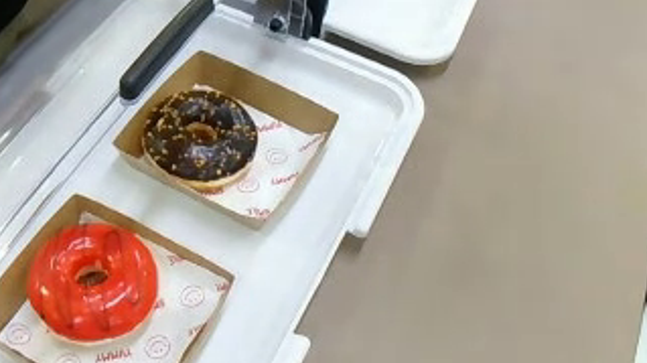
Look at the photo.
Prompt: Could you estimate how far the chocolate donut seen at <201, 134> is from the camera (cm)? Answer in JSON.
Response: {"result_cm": 59.2}

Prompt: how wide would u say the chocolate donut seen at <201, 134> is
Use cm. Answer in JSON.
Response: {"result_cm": 9.3}

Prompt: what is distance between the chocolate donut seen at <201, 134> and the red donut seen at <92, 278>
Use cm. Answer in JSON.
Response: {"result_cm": 15.5}

